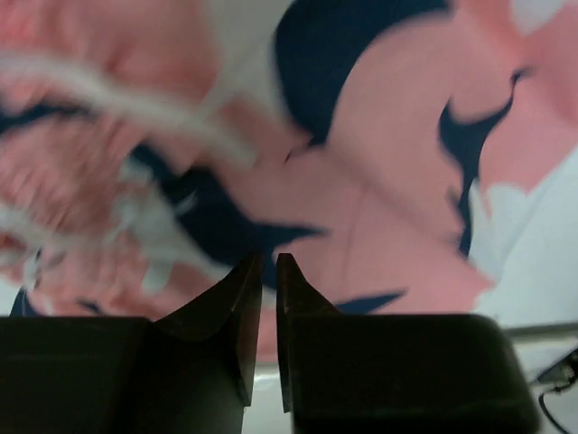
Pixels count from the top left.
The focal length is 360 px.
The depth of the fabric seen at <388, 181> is 16 centimeters.
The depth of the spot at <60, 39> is 10 centimeters.
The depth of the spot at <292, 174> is 15 centimeters.
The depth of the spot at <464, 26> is 12 centimeters.
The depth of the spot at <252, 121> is 13 centimeters.
